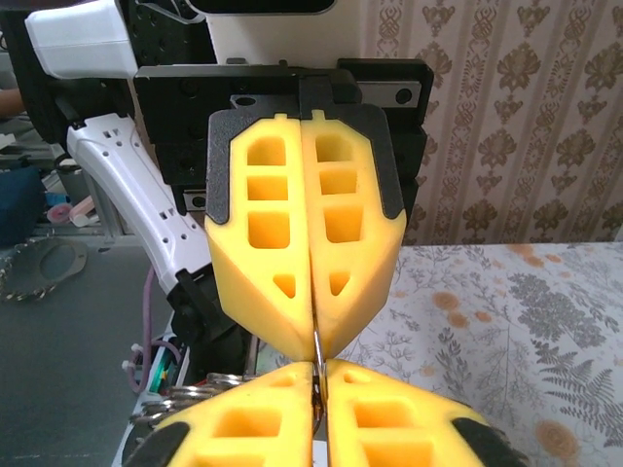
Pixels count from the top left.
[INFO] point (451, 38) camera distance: 57.4 cm.
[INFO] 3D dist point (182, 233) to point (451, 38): 49.0 cm.
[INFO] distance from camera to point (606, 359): 47.4 cm.
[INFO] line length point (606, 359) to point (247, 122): 56.6 cm.
